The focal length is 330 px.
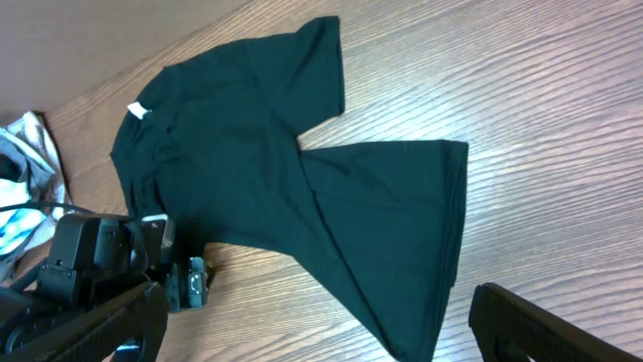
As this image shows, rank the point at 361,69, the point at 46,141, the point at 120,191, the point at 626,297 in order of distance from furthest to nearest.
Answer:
1. the point at 46,141
2. the point at 120,191
3. the point at 361,69
4. the point at 626,297

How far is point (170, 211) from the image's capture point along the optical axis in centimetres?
56.3

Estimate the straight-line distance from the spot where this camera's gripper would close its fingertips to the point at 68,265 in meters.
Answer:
0.32

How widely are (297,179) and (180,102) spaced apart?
265mm

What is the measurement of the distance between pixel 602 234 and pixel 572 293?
7.5 centimetres

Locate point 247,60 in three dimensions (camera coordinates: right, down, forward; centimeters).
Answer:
(-11.9, -20.0, 54.7)

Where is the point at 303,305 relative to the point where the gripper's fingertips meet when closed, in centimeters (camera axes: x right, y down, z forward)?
(-2.1, 14.7, 37.7)

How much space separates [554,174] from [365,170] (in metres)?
0.23

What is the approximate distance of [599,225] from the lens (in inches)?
14.51

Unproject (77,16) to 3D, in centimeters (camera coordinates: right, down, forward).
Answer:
(-36.2, -24.5, 48.5)

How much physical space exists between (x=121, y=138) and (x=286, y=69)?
350 millimetres

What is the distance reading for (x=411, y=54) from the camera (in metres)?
0.46

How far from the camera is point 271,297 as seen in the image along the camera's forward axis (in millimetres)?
489

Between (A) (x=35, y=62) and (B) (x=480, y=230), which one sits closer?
(B) (x=480, y=230)

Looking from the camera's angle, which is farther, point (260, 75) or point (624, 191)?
point (260, 75)

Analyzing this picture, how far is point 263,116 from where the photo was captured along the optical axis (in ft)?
1.72

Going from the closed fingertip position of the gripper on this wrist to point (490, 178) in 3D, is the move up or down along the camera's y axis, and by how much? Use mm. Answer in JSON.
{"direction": "up", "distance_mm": 36}

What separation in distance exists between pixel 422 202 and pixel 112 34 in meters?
0.57

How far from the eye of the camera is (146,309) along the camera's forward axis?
8.5 centimetres

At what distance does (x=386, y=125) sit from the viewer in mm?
461

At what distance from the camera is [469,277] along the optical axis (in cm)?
40.6

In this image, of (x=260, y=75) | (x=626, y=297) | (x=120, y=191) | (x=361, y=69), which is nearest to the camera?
(x=626, y=297)

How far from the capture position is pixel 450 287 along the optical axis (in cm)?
41.1

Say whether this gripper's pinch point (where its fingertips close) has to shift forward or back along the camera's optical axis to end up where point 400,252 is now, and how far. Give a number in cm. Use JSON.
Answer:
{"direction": "forward", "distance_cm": 33.9}

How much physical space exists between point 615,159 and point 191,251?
0.59m

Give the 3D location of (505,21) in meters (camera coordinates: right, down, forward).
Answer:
(0.246, -0.208, 0.424)
